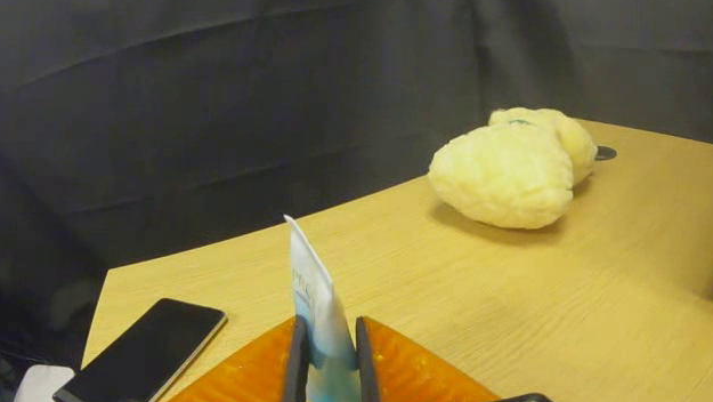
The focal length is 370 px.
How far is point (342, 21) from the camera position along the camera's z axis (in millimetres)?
726

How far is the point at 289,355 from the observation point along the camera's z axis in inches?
4.62

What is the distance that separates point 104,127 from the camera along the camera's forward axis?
645mm

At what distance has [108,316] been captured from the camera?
11.05 inches

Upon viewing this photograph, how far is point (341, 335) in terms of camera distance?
135 mm

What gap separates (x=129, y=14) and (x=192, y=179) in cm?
43.9

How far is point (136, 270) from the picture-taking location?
14.46 inches

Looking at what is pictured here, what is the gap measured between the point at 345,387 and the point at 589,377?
13.4cm

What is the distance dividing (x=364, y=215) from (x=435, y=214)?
77mm

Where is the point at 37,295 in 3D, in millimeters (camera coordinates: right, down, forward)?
(-863, 333, 716)

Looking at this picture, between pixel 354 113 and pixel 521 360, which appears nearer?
pixel 521 360

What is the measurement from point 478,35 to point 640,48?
42.4 centimetres

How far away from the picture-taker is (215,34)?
656 mm

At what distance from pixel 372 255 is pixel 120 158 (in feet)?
2.115

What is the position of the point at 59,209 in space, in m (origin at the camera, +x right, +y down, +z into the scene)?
(-0.684, 0.045, 0.671)

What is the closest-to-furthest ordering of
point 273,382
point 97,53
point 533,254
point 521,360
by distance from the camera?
point 273,382, point 521,360, point 533,254, point 97,53

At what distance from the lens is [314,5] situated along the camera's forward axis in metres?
0.696

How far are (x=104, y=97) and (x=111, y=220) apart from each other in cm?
32.0

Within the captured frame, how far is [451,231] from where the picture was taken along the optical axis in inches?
13.35

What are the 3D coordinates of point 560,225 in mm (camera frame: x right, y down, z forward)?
(183, 29, 300)

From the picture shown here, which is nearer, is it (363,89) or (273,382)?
(273,382)

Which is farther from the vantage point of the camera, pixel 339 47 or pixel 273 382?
pixel 339 47

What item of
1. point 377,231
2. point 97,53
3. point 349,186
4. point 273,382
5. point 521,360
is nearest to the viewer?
point 273,382
